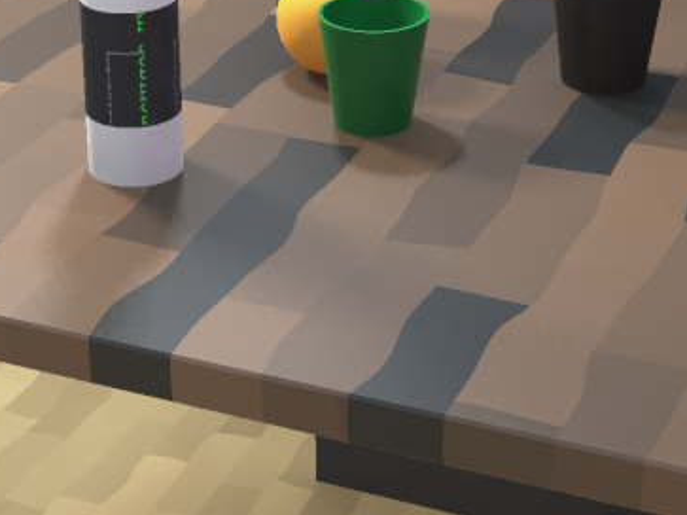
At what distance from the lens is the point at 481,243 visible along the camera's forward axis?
124.1cm

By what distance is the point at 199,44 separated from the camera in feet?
4.966

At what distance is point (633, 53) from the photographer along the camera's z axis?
55.82 inches

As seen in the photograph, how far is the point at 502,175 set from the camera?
52.06 inches

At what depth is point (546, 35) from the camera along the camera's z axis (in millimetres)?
1528

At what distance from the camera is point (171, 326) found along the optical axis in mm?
1153

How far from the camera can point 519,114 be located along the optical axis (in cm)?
140.4
